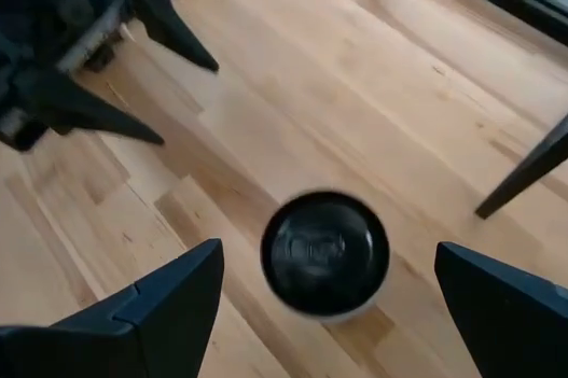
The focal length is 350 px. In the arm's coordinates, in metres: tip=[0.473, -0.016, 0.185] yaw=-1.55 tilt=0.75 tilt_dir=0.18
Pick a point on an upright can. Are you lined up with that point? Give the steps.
Upright can: pixel (324, 255)
Spot straight below the gripper: (344, 272)
Error right in the picture: about -0.008 m
Error up in the picture: about 0.007 m
Picture right, in the arm's axes = (cos(yaw), sin(yaw)) = (cos(-1.55), sin(-1.55)) = (0.021, -1.000)
Picture up, in the arm's axes = (-sin(yaw), cos(yaw)) = (1.000, 0.021)
Move = error right * picture right + error up * picture up = -0.008 * (0.021, -1.000) + 0.007 * (1.000, 0.021) = (0.007, 0.008) m
Goal = tip + move = (0.473, -0.016) + (0.007, 0.008) = (0.480, -0.008) m
Length of the move = sqrt(0.007^2 + 0.008^2) = 0.011 m
Lined up (within 0.02 m)? 0.011 < 0.02, so yes
